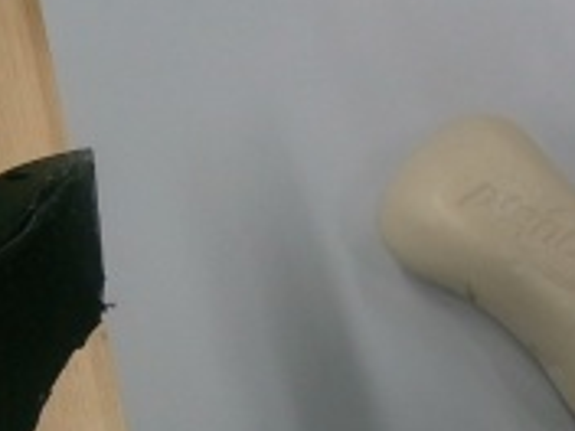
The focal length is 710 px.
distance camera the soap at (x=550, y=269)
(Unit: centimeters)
16.9 cm.
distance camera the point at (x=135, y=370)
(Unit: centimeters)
19.6 cm.
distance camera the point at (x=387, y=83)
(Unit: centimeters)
22.4 cm.
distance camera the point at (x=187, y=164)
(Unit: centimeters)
21.7 cm.
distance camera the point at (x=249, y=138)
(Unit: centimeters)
21.9 cm.
